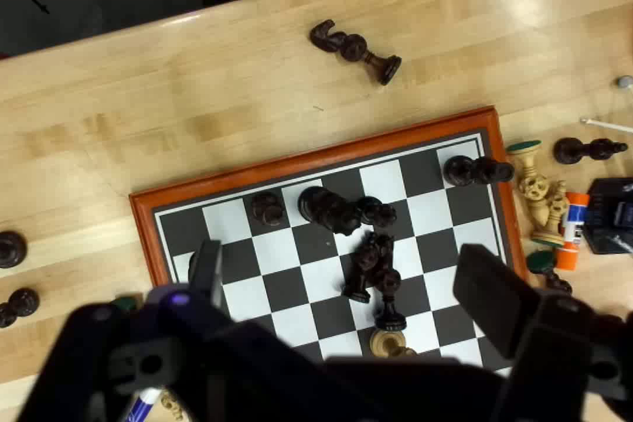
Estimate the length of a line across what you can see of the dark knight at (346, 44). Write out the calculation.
True span ≈ 9.0 cm
Edge pixels: (314, 26), (395, 73)
Span in pixels = √((395 - 314)² + (73 - 26)²) = 94 px
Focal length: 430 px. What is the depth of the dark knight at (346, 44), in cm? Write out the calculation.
Depth = focal length · true span / span in pixels = 430 · 9.0 / 94 = 41.2 cm
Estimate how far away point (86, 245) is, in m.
0.432
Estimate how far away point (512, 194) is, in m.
0.440
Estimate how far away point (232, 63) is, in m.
0.425
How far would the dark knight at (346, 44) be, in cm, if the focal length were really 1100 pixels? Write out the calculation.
Depth = focal length · true span / span in pixels = 1100 · 9.0 / 94 = 105.3 cm
